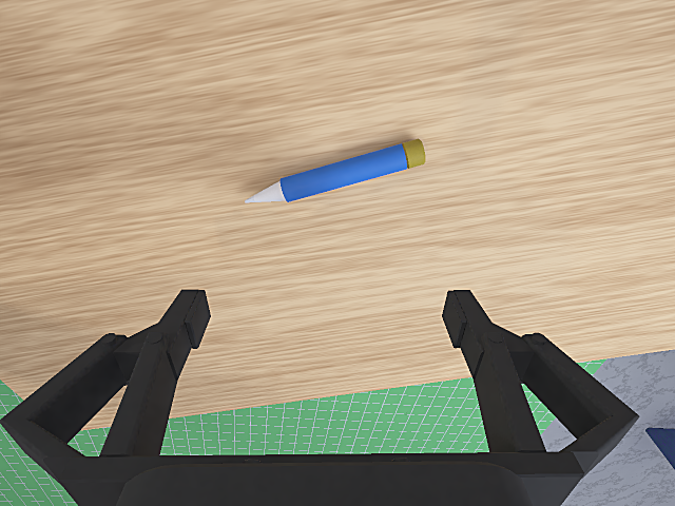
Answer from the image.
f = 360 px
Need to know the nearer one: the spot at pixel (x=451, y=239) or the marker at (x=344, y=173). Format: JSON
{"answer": "marker at (x=344, y=173)"}
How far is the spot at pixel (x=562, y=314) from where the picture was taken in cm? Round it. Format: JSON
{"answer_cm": 28}
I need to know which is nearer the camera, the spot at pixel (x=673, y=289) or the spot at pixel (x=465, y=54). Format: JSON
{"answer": "spot at pixel (x=465, y=54)"}
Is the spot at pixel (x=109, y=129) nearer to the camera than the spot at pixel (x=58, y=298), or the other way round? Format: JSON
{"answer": "spot at pixel (x=109, y=129)"}
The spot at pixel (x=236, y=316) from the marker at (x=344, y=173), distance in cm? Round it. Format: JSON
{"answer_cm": 14}
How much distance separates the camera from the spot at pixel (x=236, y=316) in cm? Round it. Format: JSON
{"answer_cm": 27}
